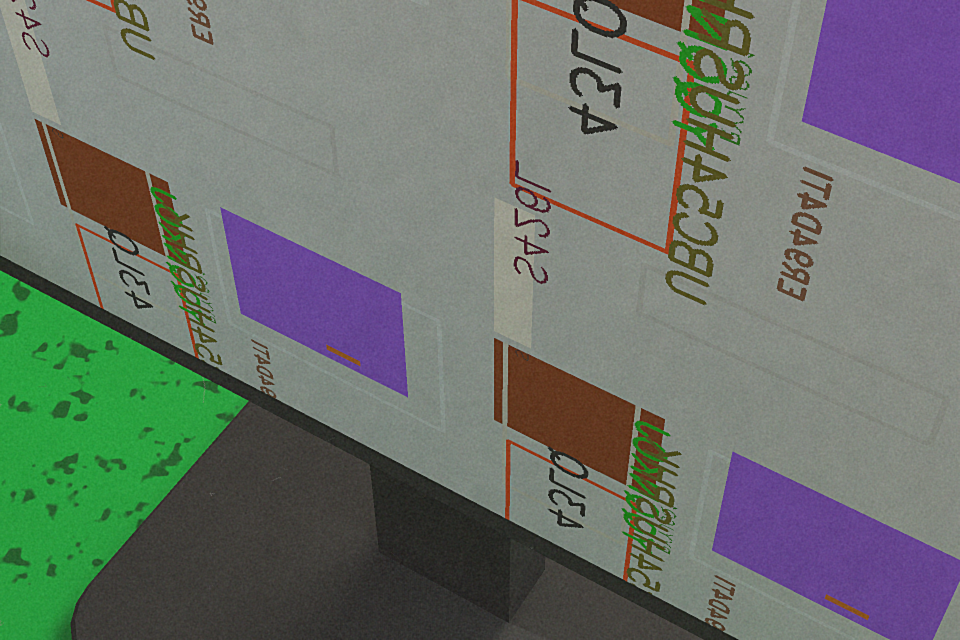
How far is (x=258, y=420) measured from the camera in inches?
23.96

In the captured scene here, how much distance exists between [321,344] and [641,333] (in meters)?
0.124

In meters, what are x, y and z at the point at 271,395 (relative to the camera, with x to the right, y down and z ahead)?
(-0.067, 0.024, 0.509)

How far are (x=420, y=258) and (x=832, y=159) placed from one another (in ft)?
0.435

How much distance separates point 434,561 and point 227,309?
0.126 meters

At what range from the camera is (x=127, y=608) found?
55.7 cm

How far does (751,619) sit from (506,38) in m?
0.193

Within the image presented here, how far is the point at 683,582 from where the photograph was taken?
0.448 metres

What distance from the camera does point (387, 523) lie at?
551 millimetres

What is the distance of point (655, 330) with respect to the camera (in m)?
0.375

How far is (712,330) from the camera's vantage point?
36.3cm

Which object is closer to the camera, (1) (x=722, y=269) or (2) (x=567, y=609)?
(1) (x=722, y=269)

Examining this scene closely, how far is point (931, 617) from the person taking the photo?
39.4 cm

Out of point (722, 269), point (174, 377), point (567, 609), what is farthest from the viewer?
point (174, 377)

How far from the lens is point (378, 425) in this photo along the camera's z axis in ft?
1.585

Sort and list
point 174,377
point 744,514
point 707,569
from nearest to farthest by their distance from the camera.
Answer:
point 744,514 < point 707,569 < point 174,377

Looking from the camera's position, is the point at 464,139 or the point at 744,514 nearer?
the point at 464,139

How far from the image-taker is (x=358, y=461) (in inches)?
23.48

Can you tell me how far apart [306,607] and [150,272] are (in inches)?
5.46

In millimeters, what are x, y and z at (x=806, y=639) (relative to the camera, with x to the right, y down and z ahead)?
(90, 88, 433)

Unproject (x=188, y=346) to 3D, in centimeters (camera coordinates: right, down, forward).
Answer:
(-9.6, 0.9, 51.7)

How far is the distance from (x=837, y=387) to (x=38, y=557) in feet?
1.124
